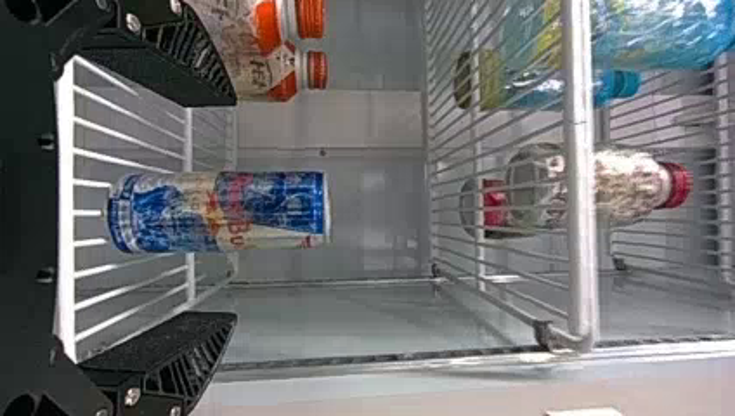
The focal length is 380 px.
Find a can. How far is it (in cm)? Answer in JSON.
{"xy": [226, 212], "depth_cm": 23.2}
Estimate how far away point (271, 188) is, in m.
0.237
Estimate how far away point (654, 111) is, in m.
0.567
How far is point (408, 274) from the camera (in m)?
0.547
